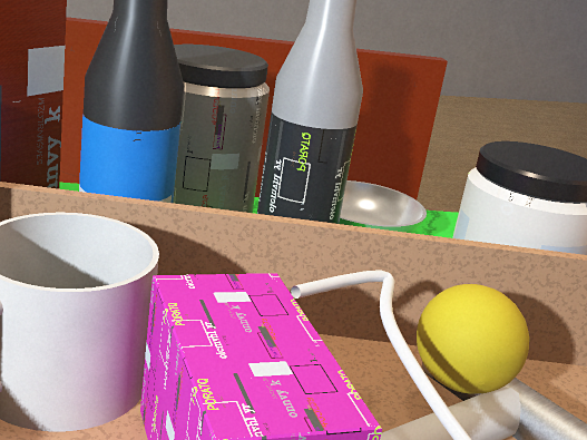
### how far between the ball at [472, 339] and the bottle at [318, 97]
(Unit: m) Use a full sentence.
From the ball at [472, 339] to the bottle at [318, 97] it is 0.196 metres.

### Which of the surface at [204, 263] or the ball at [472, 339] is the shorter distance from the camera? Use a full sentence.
In the depth comparison of the surface at [204, 263] and the ball at [472, 339], the closer one is the ball at [472, 339].

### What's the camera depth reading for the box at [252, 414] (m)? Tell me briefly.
The box at [252, 414] is at a depth of 0.277 metres.

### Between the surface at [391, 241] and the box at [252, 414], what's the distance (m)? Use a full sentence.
The distance from the surface at [391, 241] to the box at [252, 414] is 0.213 metres.

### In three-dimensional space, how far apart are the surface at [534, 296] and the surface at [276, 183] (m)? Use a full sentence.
From the surface at [534, 296] to the surface at [276, 183] it is 0.181 metres.

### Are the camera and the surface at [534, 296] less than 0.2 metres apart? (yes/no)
No

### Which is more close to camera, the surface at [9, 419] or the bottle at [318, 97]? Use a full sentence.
Of the bottle at [318, 97] and the surface at [9, 419], the one nearer the lens is the surface at [9, 419].

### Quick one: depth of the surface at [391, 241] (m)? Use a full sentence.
The camera is separated from the surface at [391, 241] by 0.470 metres.

